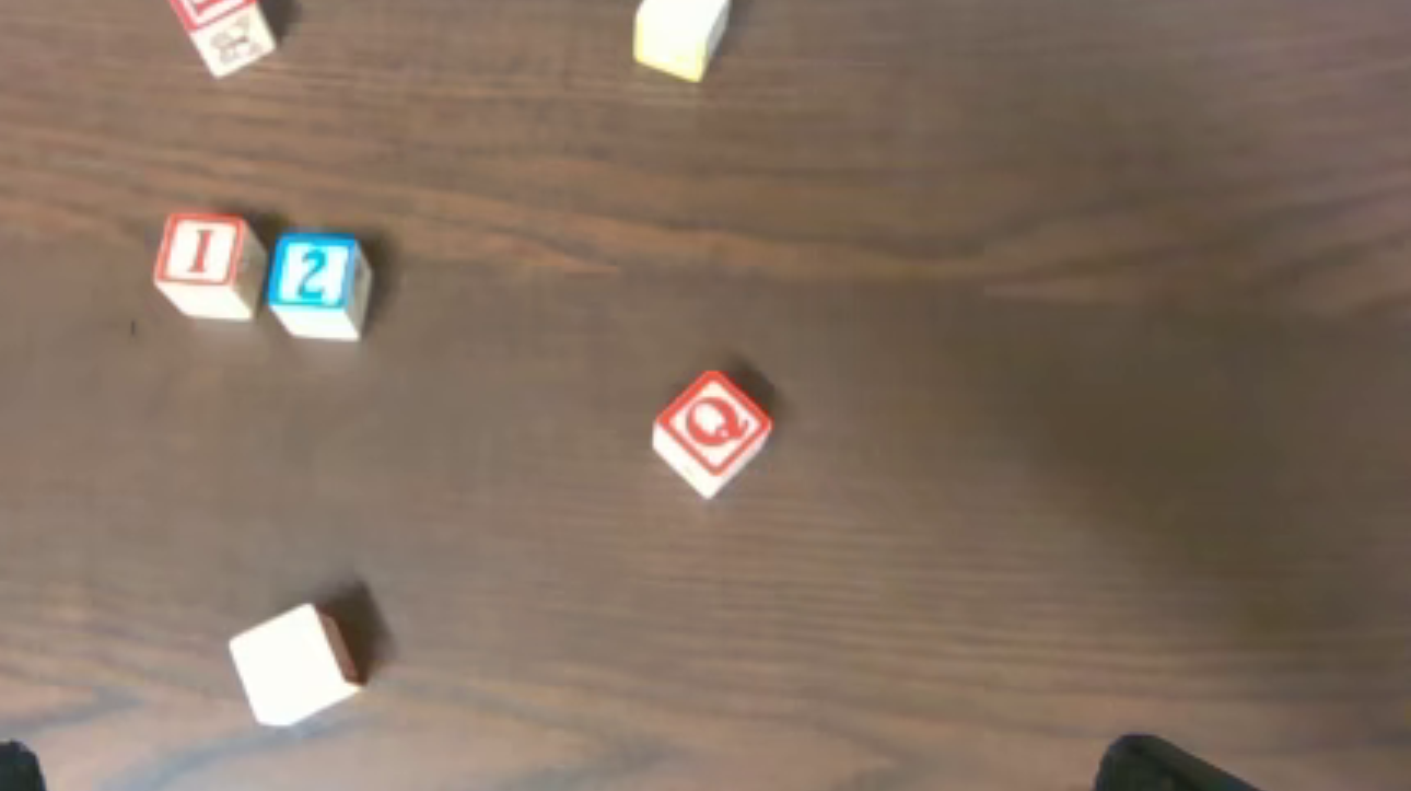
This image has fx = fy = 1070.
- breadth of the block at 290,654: 3.6 cm
